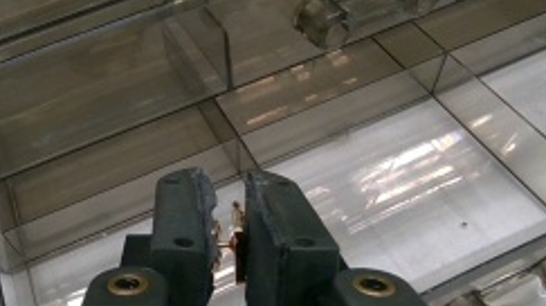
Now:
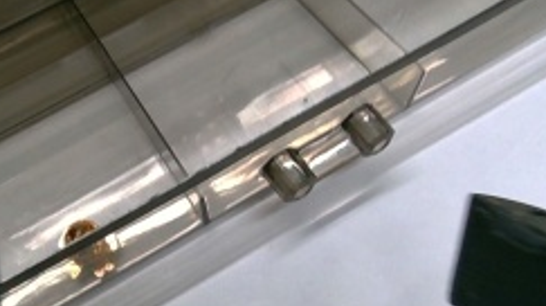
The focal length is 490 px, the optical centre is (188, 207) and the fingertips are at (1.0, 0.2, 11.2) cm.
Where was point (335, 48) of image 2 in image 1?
[494, 166]
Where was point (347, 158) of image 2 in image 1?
out of view
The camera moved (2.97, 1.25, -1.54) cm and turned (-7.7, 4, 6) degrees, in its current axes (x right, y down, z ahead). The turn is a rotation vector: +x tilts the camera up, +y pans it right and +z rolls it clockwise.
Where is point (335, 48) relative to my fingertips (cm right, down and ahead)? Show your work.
Match in image 1: (494, 166)
Lens distortion: small
Without the rotation = (494, 166) rotated by (7.7, -4, -6) degrees = (446, 72)
Disparity in x = 446 − 335 = 111 px
Pixels from centre = 446 − 188 = 258 px
Depth = (focal length × move right − pixels from centre × move ahead) / disparity = (490 × 2.97 − 258 × (-1.54)) / 111 = (1455.3 − (-397.32)) / 111 = 1852.62 / 111 = 16.7 cm
Right of the camera = (x − centre x) × depth / focal length = (335 − 188) × 16.7 / 490 = 5.0 cm
Down from the camera = (y − centre y) × depth / focal length = (48 − 207) × 16.7 / 490 = -5.4 cm
From the fingertips = (right, down, depth) − fingertips = (5.0, -5.4, 16.7) − (1.0, 0.2, 11.2) = (4.0, -5.6, 5.5) cm
Between the fingers? no
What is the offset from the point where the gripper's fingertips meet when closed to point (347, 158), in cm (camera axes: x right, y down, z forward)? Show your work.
Match in image 1: out of view, so can't triangulate
Estimated depth ≈ 13.1 cm
Right of the camera = (x − centre x) × depth / focal length = (347 − 188) × 13.1 / 490 = 4.3 cm
Down from the camera = (y − centre y) × depth / focal length = (158 − 207) × 13.1 / 490 = -1.3 cm
From the fingertips = (right, down, depth) − fingertips = (4.3, -1.3, 13.1) − (1.0, 0.2, 11.2) = (3.3, -1.5, 1.9) cm
Between the fingers? no
